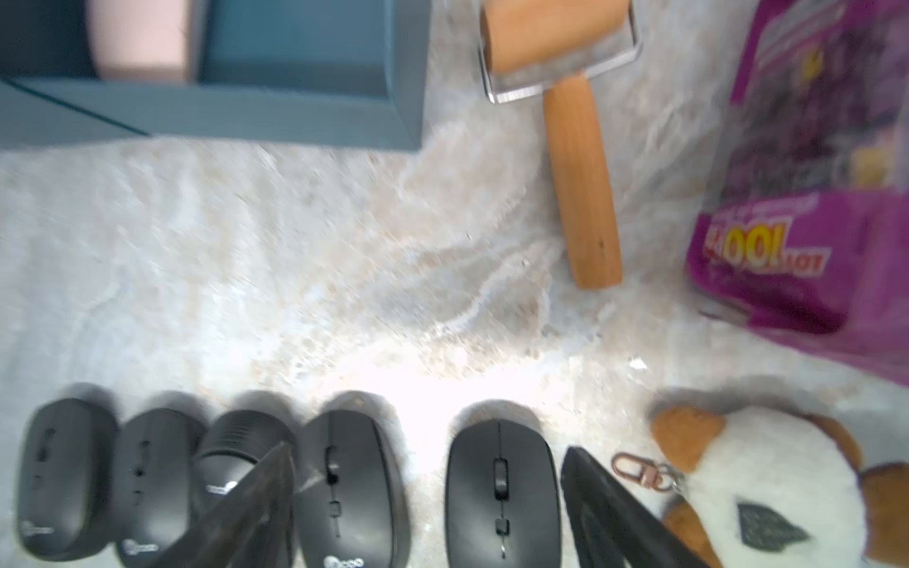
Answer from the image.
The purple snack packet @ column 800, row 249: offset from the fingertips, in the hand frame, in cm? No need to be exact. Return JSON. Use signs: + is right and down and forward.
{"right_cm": 12, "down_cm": -5, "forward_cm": 4}

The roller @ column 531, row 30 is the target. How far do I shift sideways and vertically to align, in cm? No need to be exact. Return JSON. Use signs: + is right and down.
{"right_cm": 4, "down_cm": -12}

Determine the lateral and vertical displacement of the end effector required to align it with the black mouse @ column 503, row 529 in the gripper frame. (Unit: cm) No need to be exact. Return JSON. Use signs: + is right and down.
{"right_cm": 3, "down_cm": 8}

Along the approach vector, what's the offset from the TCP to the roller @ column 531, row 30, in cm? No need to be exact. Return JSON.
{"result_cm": 11}

